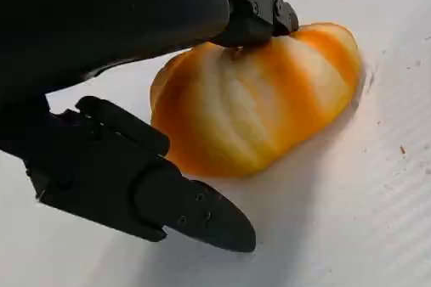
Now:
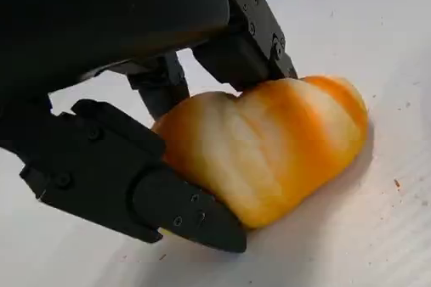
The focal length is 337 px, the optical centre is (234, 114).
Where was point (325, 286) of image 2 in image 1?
[327, 249]
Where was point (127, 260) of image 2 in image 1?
hidden
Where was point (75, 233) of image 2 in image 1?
hidden
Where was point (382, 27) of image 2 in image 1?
out of view
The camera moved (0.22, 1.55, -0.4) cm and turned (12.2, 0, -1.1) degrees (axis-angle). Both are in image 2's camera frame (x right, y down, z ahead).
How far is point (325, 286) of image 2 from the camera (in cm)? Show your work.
Match in image 1: (327, 249)
Lens distortion: small
With the camera's turn undone = (327, 249) rotated by (-12.2, 0, 1.1) degrees = (335, 344)
Parallax in y = 344 − 286 = 58 px
Pixels from centre = 344 − 114 = 230 px
Depth = (focal length × move down − pixels from centre × move ahead) / parallax = (337 × 1.55 − 230 × (-0.4)) / 58 = (522.35 − (-92)) / 58 = 614.35 / 58 = 10.6 cm
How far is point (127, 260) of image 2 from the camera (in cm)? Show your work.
Match in image 1: hidden, so can't triangulate
Estimated depth ≈ 15.8 cm
